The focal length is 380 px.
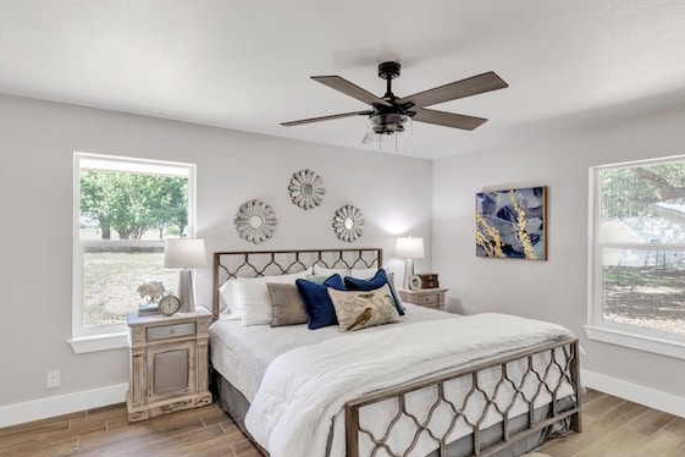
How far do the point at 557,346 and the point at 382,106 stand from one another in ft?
6.31

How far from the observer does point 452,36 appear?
198cm

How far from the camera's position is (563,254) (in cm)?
384

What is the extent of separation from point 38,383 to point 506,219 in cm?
457

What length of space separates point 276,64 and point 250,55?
0.17 meters

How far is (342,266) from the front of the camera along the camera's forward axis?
4336 mm

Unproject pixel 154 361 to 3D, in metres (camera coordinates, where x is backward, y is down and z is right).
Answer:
(-2.83, 1.01, -1.44)

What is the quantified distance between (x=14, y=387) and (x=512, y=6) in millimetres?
3940

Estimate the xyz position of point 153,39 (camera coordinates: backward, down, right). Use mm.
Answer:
(-1957, -988, -994)

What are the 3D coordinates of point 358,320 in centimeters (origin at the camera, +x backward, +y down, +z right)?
(-291, 71, 12)

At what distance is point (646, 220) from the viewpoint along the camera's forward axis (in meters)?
3.41

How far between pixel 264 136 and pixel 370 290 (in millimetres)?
1882

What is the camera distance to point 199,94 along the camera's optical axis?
2735 millimetres

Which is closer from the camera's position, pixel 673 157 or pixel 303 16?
pixel 303 16

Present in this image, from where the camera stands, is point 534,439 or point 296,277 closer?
point 534,439

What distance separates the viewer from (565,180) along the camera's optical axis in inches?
151

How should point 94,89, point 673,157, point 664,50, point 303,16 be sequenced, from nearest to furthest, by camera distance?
1. point 303,16
2. point 664,50
3. point 94,89
4. point 673,157

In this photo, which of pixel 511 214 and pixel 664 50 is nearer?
pixel 664 50

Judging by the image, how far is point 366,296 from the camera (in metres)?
3.11

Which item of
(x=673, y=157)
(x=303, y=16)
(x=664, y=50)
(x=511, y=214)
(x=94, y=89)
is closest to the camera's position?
(x=303, y=16)

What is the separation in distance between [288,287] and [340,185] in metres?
1.67

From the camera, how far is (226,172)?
362cm

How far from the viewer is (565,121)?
137 inches
